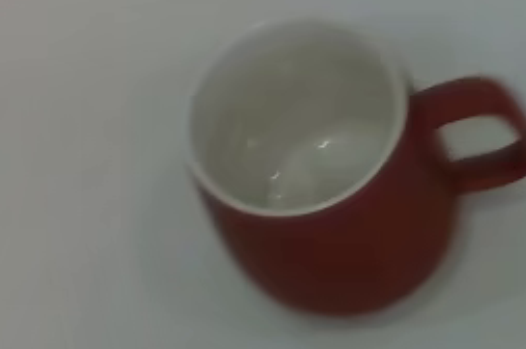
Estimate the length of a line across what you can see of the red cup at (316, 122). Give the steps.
Real span ≈ 10.4 cm
Edge pixels: (237, 45), (446, 250)
Span in the image = √((446 - 237)² + (250 - 45)²) = 293 px
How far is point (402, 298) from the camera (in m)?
0.471
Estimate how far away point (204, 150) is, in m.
0.438
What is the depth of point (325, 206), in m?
0.400
